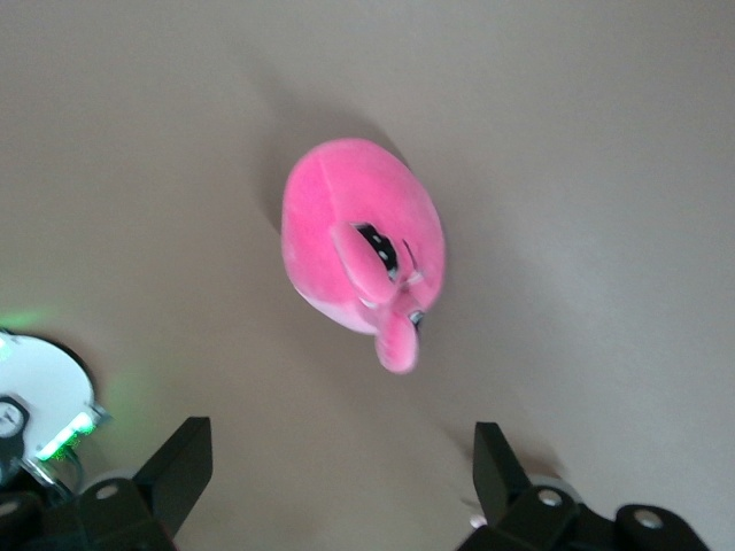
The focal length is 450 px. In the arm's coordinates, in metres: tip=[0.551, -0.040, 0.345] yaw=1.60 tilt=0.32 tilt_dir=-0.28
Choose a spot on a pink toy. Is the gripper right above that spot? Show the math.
Pink toy: at (362, 264)
Going straight down, the gripper lands at: (376, 287)
Error right in the picture ≈ -0.010 m
Error up in the picture ≈ 0.014 m
Picture right, in the arm's axes = (cos(yaw), sin(yaw)) = (cos(1.60), sin(1.60)) = (-0.029, 1.000)
Picture up, in the arm's axes = (-sin(yaw), cos(yaw)) = (-1.000, -0.029)
Move = error right × picture right + error up × picture up = -0.010 × (-0.029, 1.000) + 0.014 × (-1.000, -0.029) = (-0.014, -0.010) m
Target = tip + move = (0.551, -0.040) + (-0.014, -0.010) = (0.537, -0.050) m
Distance to move = √((-0.014)² + (-0.010)²) = 0.017 m
Lined up (within 0.02 m)? 0.017 < 0.02, so yes
